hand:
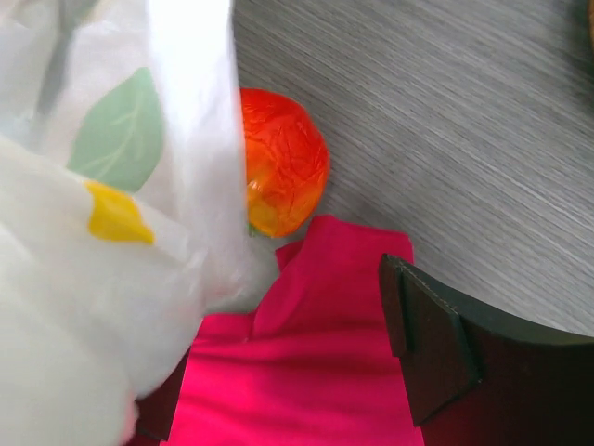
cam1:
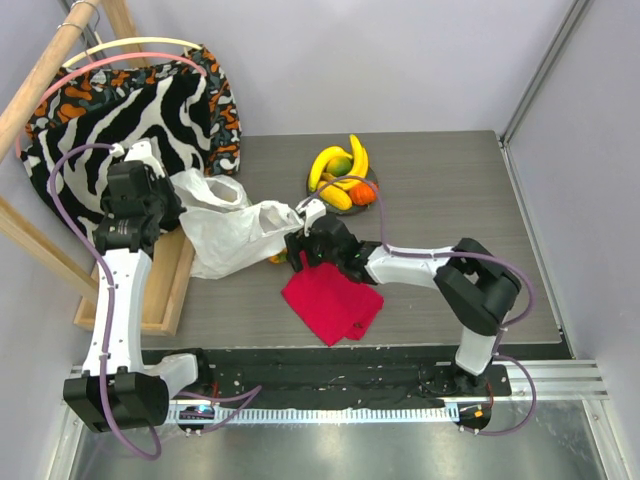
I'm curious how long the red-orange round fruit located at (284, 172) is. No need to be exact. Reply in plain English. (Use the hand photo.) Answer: 6 cm or so.
